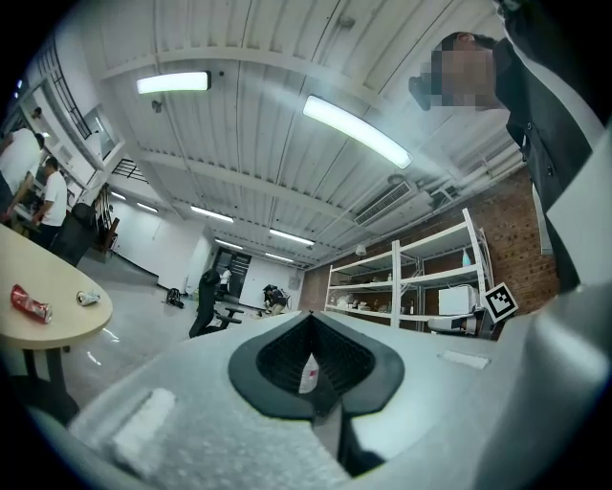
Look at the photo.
how far between the spot at pixel (420,162) and the spot at pixel (329,256)
I need it in m. Leave out the unit.
Answer:
4.22
how far between the spot at pixel (387,166) and the spot at pixel (357,112)
I need it in m. Leave out the unit.
Answer:
0.84
how far between the spot at pixel (238,285) and the spot at pixel (308,136)
I need it in m. Leave out the unit.
Answer:
5.38
How much distance separates the camera from the spot at pixel (387,166)? I need it in m. Leave out the unit.
Answer:
1.70
I'd like to know which is nearer the camera: the spot at pixel (238,285) or the spot at pixel (308,136).
Answer:
spot at pixel (308,136)
Can you tell if the spot at pixel (357,112) is closer to the camera than the spot at pixel (420,162)?
Answer:
Yes.
Could you estimate how far the spot at pixel (329,256) is from the camera? I need it in m. Leave out the unit.
Answer:
5.32
